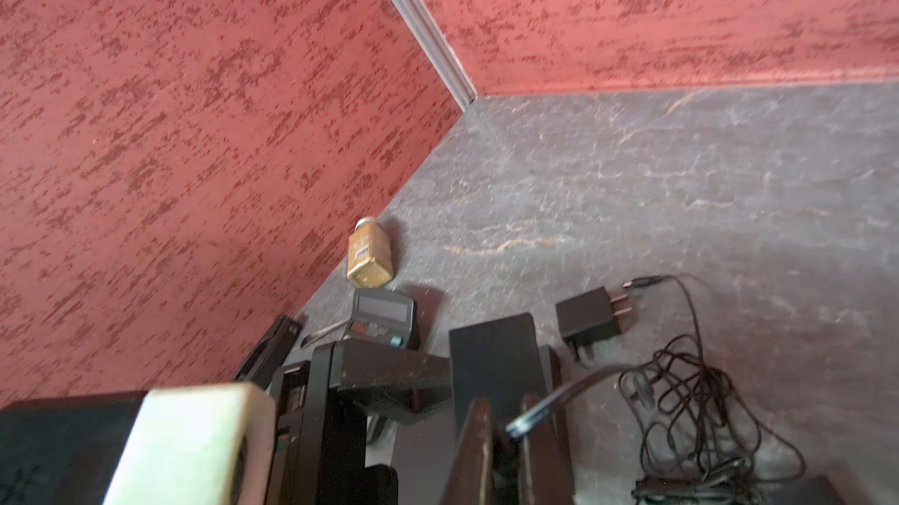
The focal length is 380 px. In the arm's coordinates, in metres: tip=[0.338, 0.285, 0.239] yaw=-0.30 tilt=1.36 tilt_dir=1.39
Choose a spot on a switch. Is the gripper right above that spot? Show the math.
Switch: at (494, 361)
Where the gripper would land: below the image
Error right in the image ≈ -0.004 m
Error up in the image ≈ 0.020 m
Image right, in the arm's axes = (cos(yaw), sin(yaw)) = (cos(-0.30), sin(-0.30)) = (0.955, -0.296)
Image up, in the arm's axes = (-sin(yaw), cos(yaw)) = (0.296, 0.955)
Move = error right · image right + error up · image up = -0.004 · (0.955, -0.296) + 0.020 · (0.296, 0.955) = (0.002, 0.020) m
Goal = tip + move = (0.338, 0.285) + (0.002, 0.020) = (0.340, 0.305) m
Length of the move = √(0.002² + 0.020²) = 0.02010 m
Lined up (within 0.02 m)? 0.02010 ≥ 0.02, so no
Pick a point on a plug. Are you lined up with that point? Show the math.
Plug: at (526, 419)
Where the gripper would land: below the image
Error right in the image ≈ 0.013 m
Error up in the image ≈ -0.004 m
Image right, in the arm's axes = (cos(yaw), sin(yaw)) = (cos(-0.30), sin(-0.30)) = (0.955, -0.296)
Image up, in the arm's axes = (-sin(yaw), cos(yaw)) = (0.296, 0.955)
Move = error right · image right + error up · image up = 0.013 · (0.955, -0.296) + (-0.004) · (0.296, 0.955) = (0.011, -0.008) m
Goal = tip + move = (0.338, 0.285) + (0.011, -0.008) = (0.349, 0.277) m
Length of the move = √(0.011² + (-0.008)²) = 0.014 m
Lined up (within 0.02 m)? 0.014 < 0.02, so yes
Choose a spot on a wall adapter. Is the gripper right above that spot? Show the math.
Wall adapter: at (589, 321)
Where the gripper would land: below the image
Error right in the image ≈ -0.021 m
Error up in the image ≈ 0.144 m
Image right, in the arm's axes = (cos(yaw), sin(yaw)) = (cos(-0.30), sin(-0.30)) = (0.955, -0.296)
Image up, in the arm's axes = (-sin(yaw), cos(yaw)) = (0.296, 0.955)
Move = error right · image right + error up · image up = -0.021 · (0.955, -0.296) + 0.144 · (0.296, 0.955) = (0.023, 0.144) m
Goal = tip + move = (0.338, 0.285) + (0.023, 0.144) = (0.361, 0.429) m
Length of the move = √(0.023² + 0.144²) = 0.146 m
Lined up (within 0.02 m)? 0.146 ≥ 0.02, so no
